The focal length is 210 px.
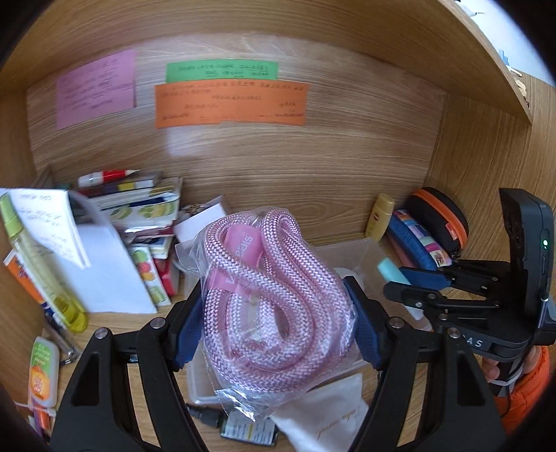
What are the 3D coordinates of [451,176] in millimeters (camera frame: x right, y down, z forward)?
(359, -101, 329)

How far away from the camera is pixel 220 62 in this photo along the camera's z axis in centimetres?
20.3

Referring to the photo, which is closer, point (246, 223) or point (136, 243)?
point (246, 223)

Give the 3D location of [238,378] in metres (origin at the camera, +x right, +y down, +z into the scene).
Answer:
(-0.017, 0.066, 0.074)

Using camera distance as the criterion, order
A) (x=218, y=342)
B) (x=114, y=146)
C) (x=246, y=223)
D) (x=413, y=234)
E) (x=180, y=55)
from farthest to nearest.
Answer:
(x=413, y=234), (x=114, y=146), (x=180, y=55), (x=246, y=223), (x=218, y=342)

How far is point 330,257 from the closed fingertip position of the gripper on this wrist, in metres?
0.175

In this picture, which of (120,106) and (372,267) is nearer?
(120,106)

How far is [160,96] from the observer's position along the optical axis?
20.7 centimetres

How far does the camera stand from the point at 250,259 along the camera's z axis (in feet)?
0.349

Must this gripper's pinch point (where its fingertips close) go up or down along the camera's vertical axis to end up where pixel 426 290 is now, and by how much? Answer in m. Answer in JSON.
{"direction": "down", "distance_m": 0.019}

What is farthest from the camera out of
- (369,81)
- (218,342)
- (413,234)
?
(413,234)

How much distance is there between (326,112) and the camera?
0.922 feet

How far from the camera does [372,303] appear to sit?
88mm

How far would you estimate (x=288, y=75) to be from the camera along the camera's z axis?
0.235 metres

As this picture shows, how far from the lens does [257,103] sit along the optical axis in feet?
0.824

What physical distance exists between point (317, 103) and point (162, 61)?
0.729 ft

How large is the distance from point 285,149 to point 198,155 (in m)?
0.125

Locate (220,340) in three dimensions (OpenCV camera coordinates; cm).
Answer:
(-2.6, 5.1, 8.2)

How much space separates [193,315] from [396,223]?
1.296 ft

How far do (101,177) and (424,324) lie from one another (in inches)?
16.89

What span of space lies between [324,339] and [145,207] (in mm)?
222

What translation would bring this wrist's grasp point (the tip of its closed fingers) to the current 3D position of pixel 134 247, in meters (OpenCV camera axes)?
(-0.157, -0.011, 0.065)

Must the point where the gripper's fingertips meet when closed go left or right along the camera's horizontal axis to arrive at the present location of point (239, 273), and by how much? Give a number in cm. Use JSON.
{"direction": "left", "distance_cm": 1.8}

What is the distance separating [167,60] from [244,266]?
0.268 metres

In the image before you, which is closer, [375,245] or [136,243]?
[136,243]

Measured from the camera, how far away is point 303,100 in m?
0.262

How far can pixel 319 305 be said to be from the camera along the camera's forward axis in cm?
9.2
